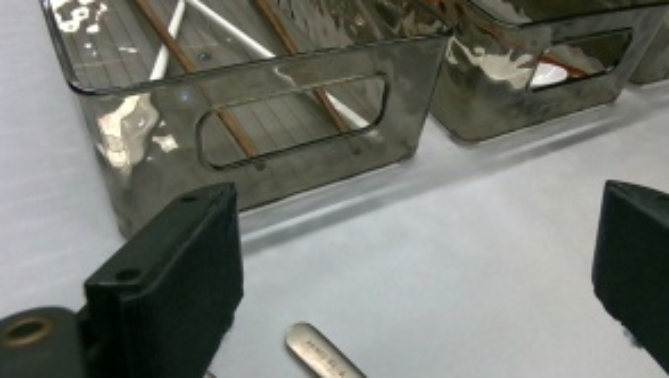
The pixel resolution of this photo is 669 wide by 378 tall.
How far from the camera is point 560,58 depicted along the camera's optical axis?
343 mm

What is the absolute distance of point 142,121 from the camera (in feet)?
0.56

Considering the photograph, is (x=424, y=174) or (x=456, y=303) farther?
(x=424, y=174)

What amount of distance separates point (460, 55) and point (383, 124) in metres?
0.06

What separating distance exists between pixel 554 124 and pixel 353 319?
197mm

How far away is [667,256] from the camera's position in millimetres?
75

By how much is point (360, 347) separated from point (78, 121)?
18.4 cm

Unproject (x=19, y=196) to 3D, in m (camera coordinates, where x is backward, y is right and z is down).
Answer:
(-0.223, -0.134, 0.003)

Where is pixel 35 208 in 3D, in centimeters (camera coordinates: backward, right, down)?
(-21.9, -12.5, 0.8)

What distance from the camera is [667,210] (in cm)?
7.8

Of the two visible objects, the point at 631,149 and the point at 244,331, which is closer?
the point at 244,331

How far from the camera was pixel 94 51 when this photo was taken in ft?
1.00

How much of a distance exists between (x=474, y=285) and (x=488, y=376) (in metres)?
0.04

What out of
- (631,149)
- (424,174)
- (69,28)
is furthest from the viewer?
(69,28)

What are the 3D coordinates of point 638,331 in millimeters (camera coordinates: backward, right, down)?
(-83, 54, 25)

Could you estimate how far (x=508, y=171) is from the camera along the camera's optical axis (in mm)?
268

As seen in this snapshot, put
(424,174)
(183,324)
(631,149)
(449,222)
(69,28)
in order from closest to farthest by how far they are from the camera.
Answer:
1. (183,324)
2. (449,222)
3. (424,174)
4. (631,149)
5. (69,28)

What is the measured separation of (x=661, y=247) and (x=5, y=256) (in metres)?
0.22

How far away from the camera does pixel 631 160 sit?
0.945 ft

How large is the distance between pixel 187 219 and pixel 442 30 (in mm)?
174

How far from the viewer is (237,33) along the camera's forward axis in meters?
0.32

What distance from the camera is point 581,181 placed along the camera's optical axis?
0.27 m

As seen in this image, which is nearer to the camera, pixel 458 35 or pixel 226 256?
pixel 226 256
